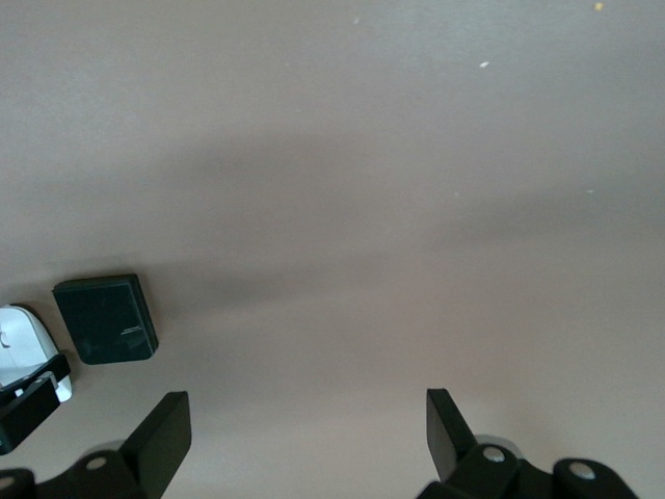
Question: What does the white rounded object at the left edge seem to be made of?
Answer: Smooth plastic

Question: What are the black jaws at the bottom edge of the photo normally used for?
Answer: Gripping and picking things up

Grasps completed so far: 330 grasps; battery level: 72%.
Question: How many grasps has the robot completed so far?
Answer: 330 grasps

Question: Quick check: width of the item located at (104, 318), in m? Answer in JSON.
Answer: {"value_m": 0.08}

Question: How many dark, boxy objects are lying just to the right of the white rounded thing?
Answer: There is one dark boxy object there.

